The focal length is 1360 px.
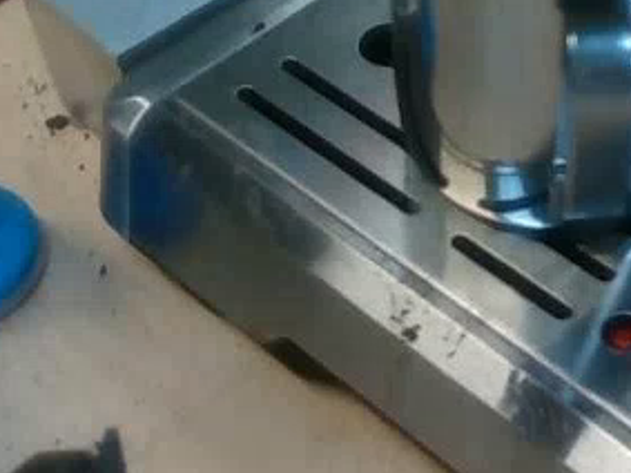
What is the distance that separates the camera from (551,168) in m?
0.315

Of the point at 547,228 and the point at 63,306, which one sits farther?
the point at 63,306

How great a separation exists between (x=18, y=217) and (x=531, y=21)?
184 millimetres

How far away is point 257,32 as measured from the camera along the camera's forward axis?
1.286ft

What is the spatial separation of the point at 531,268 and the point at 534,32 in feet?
0.193

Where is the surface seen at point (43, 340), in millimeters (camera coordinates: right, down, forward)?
(-76, 29, 398)

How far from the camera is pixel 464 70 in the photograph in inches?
11.89

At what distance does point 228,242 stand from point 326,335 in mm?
38

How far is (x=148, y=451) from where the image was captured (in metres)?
0.367

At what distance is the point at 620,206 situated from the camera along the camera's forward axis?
0.319 meters

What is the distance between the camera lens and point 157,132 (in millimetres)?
368

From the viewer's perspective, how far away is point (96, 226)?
0.426 meters

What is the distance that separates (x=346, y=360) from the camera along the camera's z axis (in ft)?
1.092

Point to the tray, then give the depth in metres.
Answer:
(471,340), 0.307 metres

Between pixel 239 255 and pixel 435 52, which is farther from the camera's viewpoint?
pixel 239 255

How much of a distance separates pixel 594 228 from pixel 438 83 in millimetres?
52

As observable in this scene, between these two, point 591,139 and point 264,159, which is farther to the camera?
point 264,159

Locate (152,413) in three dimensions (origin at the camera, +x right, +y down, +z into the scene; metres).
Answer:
(-0.044, 0.048, 0.375)
